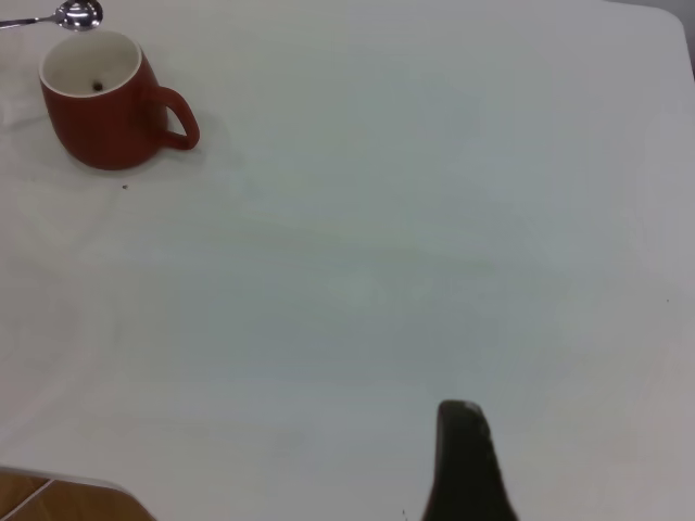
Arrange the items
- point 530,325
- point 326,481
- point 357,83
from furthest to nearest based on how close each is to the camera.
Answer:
point 357,83
point 530,325
point 326,481

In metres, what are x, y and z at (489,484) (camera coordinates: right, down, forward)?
(0.022, 0.032, 0.098)

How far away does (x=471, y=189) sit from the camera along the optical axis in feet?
1.910

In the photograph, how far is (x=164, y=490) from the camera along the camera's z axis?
0.448m

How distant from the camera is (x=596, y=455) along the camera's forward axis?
464 mm

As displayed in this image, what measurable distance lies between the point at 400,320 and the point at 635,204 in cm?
23.8

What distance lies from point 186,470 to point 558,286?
31.7 centimetres

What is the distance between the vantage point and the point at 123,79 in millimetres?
556

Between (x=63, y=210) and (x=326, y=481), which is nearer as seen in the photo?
(x=326, y=481)

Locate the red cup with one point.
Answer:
(104, 114)

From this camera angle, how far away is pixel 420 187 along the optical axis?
58.3cm

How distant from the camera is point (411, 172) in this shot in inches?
23.28

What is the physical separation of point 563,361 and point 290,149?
297mm

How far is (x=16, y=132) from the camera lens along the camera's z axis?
0.608 metres

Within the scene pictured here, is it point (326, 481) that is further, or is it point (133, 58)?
point (133, 58)

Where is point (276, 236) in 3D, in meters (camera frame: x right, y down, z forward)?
(-0.055, -0.025, 0.555)

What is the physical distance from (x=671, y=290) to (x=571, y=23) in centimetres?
31.9

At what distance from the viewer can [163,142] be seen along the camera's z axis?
23.08 inches
